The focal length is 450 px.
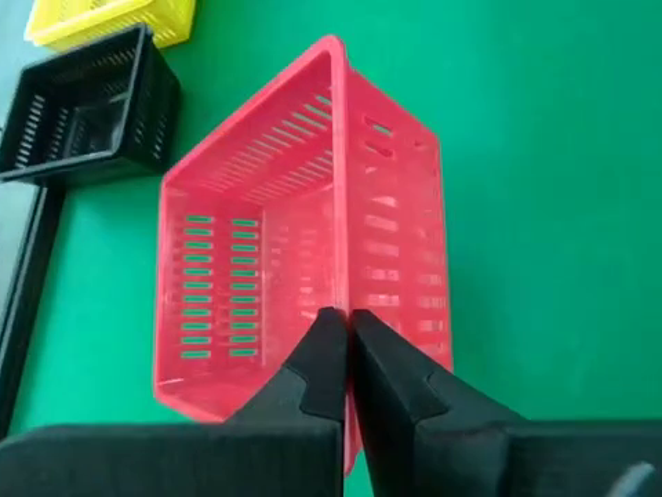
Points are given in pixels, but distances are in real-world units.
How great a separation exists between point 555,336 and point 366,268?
0.145 metres

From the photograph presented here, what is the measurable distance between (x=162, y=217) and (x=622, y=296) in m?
0.222

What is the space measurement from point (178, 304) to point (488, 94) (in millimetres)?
212

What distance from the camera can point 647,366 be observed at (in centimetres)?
19.8

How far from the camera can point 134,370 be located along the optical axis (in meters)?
0.315

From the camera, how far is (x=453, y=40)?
0.289 m

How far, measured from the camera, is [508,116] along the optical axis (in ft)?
0.850

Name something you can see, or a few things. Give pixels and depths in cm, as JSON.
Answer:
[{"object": "red-pink basket", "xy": [298, 235], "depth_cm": 21.5}]

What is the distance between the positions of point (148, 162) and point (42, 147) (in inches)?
5.43

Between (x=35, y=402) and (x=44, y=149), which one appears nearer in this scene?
(x=35, y=402)

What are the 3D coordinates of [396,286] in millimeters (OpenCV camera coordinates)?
(18, 11, 128)

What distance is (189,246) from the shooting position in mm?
222

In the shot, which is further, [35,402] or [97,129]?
[97,129]

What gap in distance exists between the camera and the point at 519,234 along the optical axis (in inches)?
9.32

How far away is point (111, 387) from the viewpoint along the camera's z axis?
31.9 cm

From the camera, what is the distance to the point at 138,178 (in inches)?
14.75

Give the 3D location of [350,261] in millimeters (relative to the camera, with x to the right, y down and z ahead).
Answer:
(5, 3, 110)

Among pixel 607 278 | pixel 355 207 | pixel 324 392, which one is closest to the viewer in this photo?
pixel 324 392
